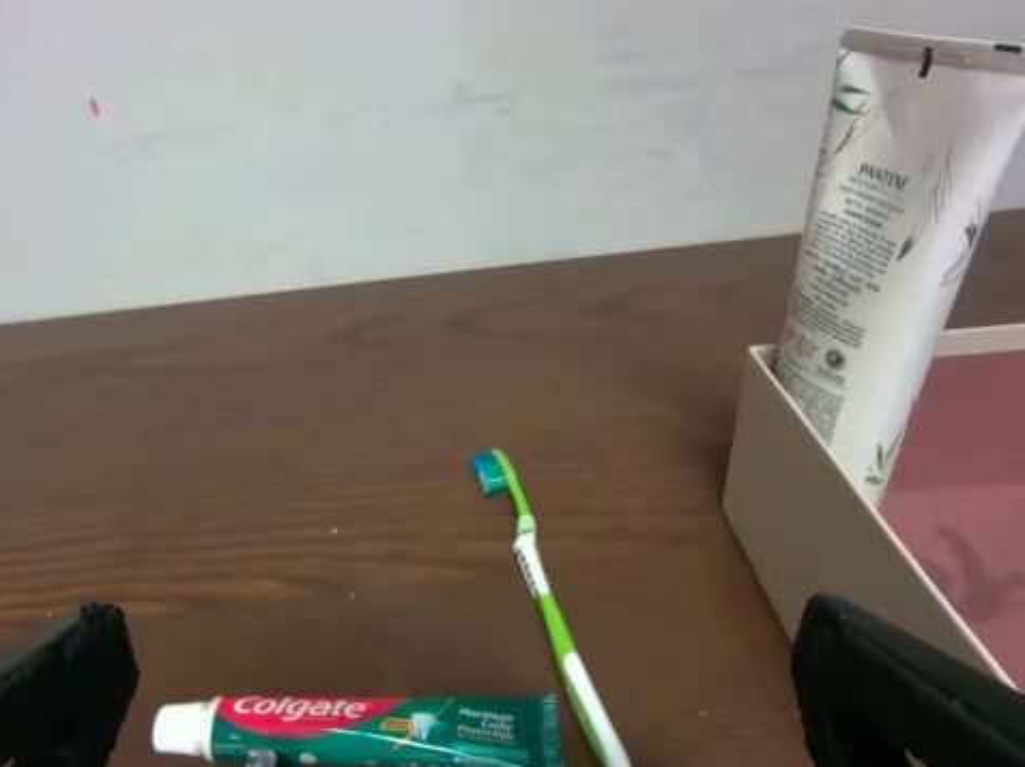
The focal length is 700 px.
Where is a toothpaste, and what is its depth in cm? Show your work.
Location: (432, 733)
Opposite edges: (153, 734), (557, 734)
Size in the image = 557 − 153 = 404 px
Physical size ≈ 14.8 cm
Depth = focal length × physical size ÷ size in the image = 700 × 14.8 ÷ 404 = 25.6 cm
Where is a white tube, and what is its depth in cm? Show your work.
Location: (935, 95)
Opposite edges: (809, 217), (962, 276)
Size in the image = √((962 − 809)² + (276 − 217)²) = 164 px
Physical size ≈ 5.3 cm
Depth = focal length × physical size ÷ size in the image = 700 × 5.3 ÷ 164 = 22.6 cm
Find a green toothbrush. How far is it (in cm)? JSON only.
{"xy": [495, 471], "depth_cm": 37.5}
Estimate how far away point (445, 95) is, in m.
0.547
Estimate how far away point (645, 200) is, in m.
0.607
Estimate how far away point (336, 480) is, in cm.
39.4
